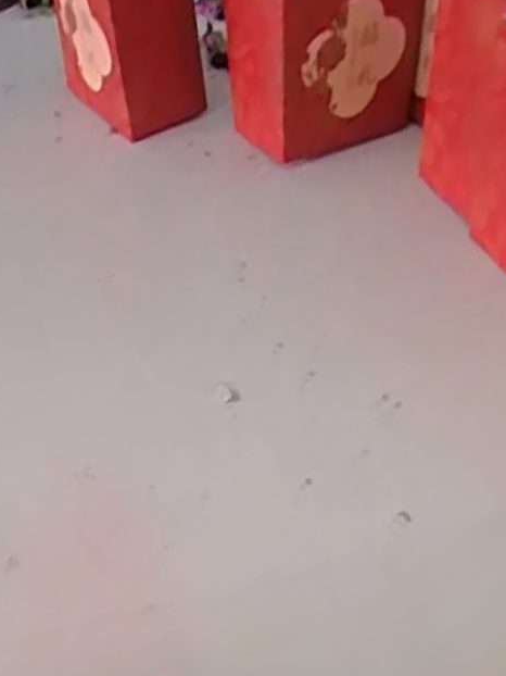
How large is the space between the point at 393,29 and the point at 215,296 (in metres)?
0.209

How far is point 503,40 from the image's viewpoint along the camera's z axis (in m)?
0.448

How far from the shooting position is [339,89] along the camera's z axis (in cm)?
56.2

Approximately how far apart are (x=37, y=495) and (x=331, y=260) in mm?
220

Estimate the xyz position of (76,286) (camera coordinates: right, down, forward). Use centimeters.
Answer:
(-10.3, -3.0, 49.9)

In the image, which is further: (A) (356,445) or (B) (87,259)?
(B) (87,259)

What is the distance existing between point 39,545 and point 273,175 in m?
0.295

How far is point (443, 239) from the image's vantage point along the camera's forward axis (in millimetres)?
516

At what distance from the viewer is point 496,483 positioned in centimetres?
38.7

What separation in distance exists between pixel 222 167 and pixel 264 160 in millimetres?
28

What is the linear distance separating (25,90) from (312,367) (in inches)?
13.79

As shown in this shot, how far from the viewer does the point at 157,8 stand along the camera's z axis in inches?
21.37

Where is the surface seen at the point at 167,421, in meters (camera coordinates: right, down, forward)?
(-0.042, 0.041, 0.419)

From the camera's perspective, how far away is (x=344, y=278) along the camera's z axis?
493 mm

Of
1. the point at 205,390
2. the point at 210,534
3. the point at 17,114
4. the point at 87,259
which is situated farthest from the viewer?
the point at 17,114

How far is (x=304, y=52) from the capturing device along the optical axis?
1.752 ft

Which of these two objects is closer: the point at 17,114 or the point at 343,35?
the point at 343,35

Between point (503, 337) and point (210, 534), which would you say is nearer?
point (210, 534)

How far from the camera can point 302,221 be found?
1.744 feet

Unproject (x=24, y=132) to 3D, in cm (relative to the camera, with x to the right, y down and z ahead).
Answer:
(-16.2, -14.5, 61.3)

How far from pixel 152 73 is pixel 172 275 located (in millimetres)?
157

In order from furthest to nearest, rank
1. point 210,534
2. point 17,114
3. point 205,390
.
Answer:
point 17,114 > point 205,390 > point 210,534

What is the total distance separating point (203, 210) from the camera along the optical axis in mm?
535
